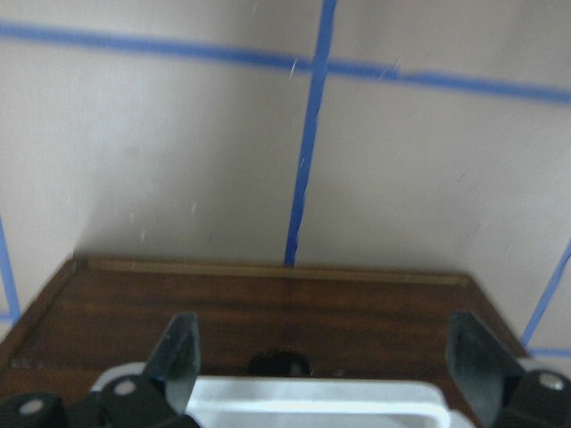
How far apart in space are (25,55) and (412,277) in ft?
1.103

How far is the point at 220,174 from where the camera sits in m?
0.322

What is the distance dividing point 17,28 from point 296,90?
187 millimetres

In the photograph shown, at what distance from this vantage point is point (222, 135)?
0.307 meters

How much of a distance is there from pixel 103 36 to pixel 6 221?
0.172 m

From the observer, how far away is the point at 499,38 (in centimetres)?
28.4

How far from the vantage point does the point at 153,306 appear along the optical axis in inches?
11.74

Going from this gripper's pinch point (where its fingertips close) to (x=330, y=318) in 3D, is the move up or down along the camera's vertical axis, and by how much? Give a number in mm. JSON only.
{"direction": "down", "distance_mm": 41}

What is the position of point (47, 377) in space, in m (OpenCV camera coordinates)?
(-0.140, 0.094, 0.237)

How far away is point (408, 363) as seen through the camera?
11.22 inches

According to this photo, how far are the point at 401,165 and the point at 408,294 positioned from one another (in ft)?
0.351

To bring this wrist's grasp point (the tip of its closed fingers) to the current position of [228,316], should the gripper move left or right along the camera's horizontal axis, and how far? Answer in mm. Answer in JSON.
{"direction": "left", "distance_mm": 58}

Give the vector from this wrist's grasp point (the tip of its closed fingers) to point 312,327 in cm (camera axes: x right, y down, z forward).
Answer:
(0.3, 4.5, 14.3)

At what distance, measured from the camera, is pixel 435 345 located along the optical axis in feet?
0.987

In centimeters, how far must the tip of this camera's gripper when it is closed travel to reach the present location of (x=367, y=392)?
7.3

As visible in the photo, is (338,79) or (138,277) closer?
(338,79)

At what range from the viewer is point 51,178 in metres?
0.318

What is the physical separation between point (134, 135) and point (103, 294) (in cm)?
11.9

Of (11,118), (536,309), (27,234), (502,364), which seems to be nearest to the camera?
(502,364)

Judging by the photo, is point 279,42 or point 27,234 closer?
point 279,42

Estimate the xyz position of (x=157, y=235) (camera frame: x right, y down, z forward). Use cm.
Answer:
(-11.1, 1.9, 34.3)

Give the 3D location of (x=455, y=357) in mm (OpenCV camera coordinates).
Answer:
(53, 47, 135)

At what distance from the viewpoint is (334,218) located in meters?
0.343

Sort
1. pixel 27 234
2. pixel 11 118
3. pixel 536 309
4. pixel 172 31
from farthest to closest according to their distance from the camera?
1. pixel 536 309
2. pixel 27 234
3. pixel 11 118
4. pixel 172 31

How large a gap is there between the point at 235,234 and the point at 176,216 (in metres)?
0.050

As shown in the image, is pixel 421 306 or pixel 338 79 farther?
pixel 421 306

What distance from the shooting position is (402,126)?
1.016 feet
